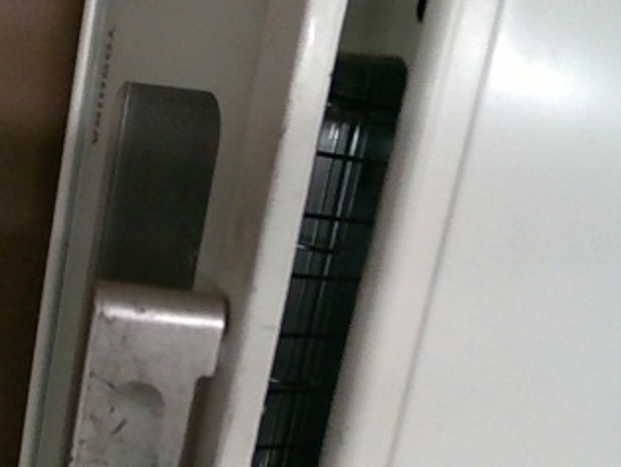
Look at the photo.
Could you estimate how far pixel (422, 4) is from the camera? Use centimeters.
Roughly 15.0 cm.

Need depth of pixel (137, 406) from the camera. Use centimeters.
Depth: 14.2 cm.

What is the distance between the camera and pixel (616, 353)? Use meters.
Maybe 0.204 m.

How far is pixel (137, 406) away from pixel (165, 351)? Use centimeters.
It's about 1.2 cm.

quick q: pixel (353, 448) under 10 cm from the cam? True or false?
false

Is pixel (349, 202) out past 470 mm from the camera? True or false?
false

